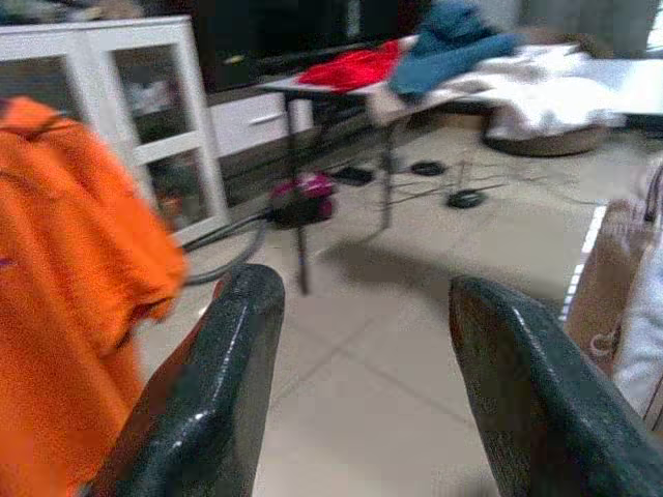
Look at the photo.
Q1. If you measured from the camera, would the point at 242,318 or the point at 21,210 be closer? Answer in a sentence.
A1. The closer one is the point at 242,318.

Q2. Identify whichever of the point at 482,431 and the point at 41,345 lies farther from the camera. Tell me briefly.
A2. The point at 41,345, by depth.

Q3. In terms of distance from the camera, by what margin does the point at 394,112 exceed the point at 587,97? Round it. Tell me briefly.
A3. Around 15 cm deeper.

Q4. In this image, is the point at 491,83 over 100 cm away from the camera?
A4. nope

